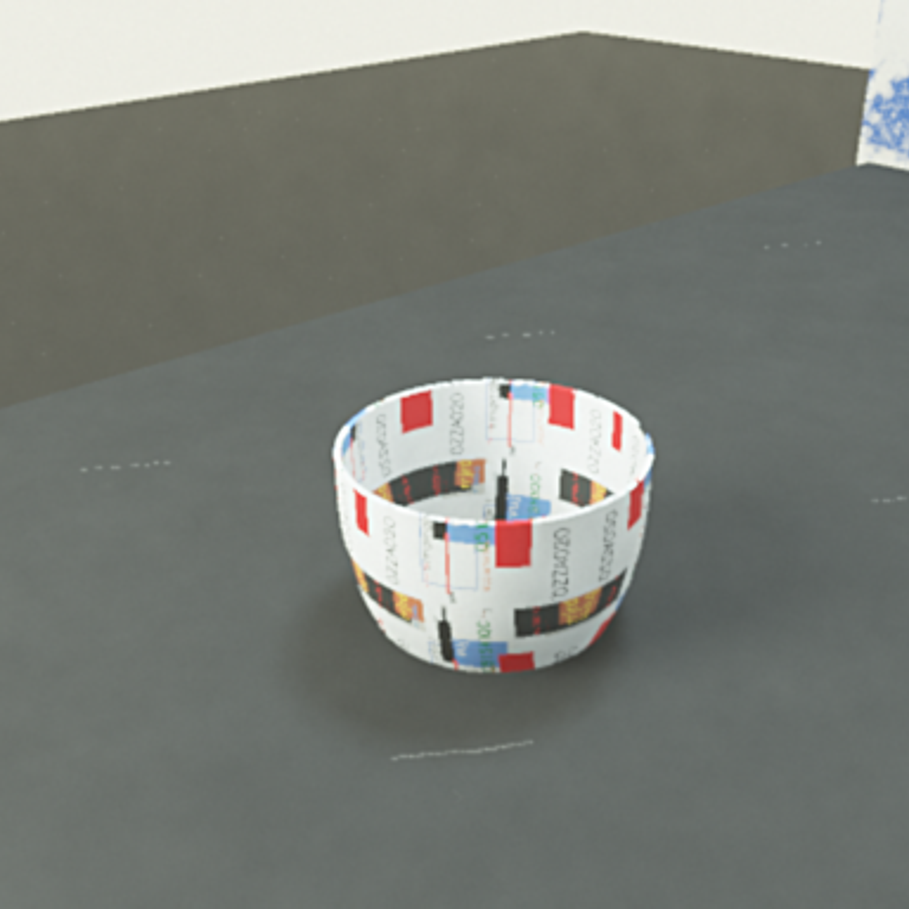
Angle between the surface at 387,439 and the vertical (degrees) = 2
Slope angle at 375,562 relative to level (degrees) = 85
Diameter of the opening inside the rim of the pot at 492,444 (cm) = 12
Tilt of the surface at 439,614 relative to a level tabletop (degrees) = 80
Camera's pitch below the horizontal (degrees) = 27
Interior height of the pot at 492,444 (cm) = 7
